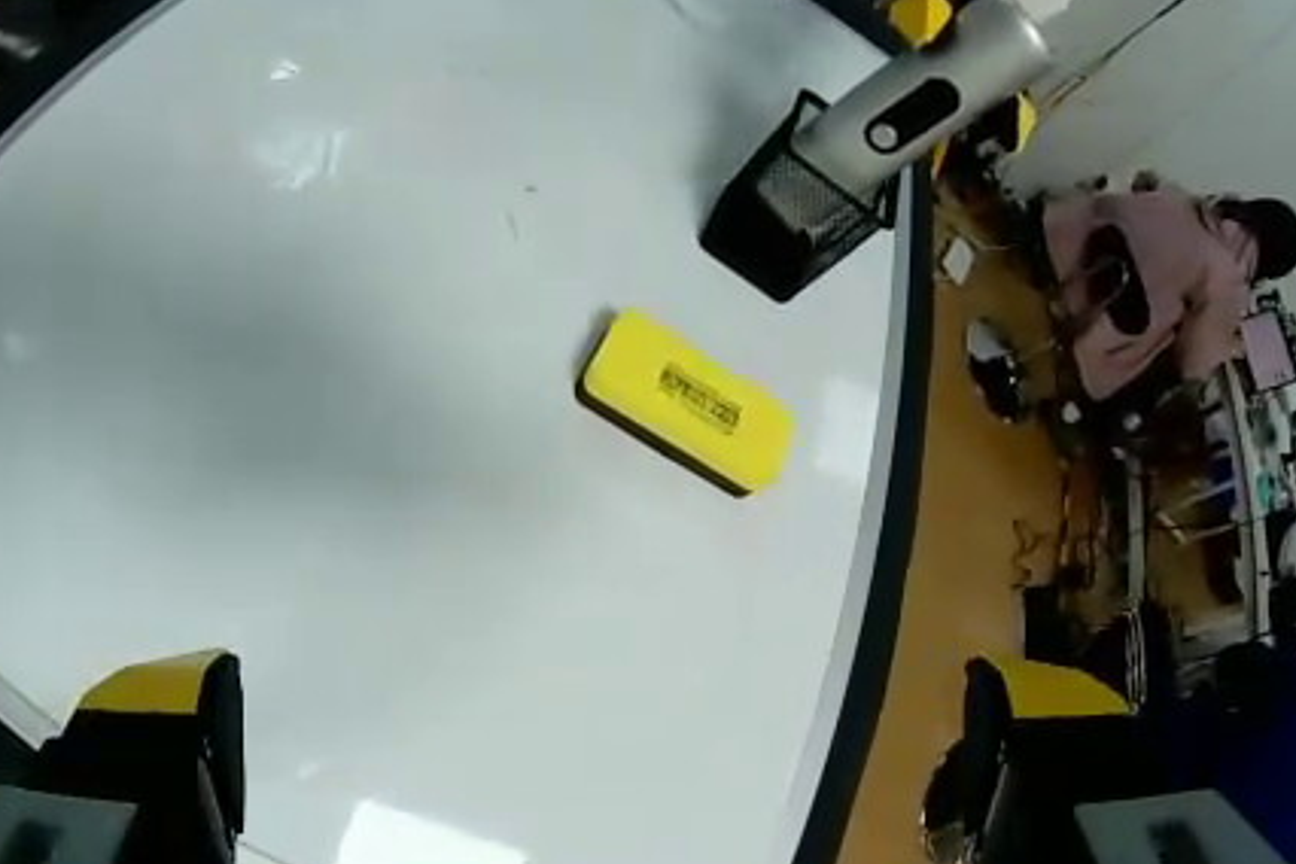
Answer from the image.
**Before I go further, how long is the yellow eraser, in mm?**
113 mm

